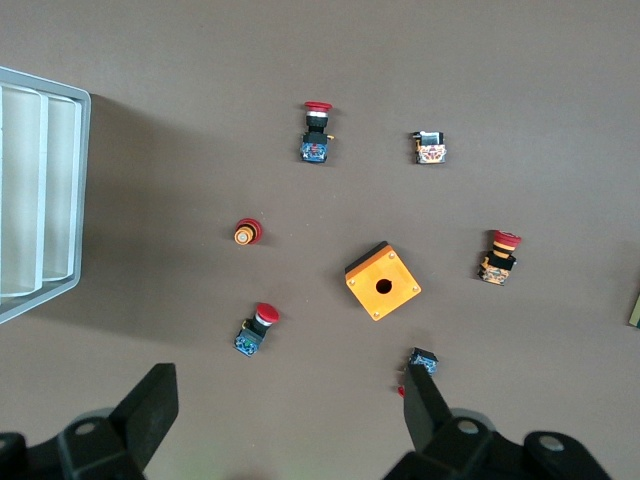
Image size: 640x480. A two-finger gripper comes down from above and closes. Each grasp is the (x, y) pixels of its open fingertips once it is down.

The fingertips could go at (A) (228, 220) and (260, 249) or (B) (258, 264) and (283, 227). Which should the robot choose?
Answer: A

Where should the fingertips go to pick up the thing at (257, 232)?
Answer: [[235, 249], [262, 214]]

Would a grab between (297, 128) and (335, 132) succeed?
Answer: Yes

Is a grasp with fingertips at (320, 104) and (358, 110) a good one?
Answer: No

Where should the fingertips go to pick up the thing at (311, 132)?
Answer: [[297, 131], [335, 134]]

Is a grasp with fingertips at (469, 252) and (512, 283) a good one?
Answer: Yes

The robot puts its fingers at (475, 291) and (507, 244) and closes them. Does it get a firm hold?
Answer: No

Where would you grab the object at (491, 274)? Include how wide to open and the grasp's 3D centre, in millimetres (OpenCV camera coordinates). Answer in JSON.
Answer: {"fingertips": [[472, 251], [520, 259]], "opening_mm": 74, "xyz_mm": [255, 16, 567]}

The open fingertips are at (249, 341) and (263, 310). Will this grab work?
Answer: No

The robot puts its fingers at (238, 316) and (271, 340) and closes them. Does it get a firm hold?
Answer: Yes

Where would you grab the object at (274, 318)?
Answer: [[240, 316], [271, 336]]

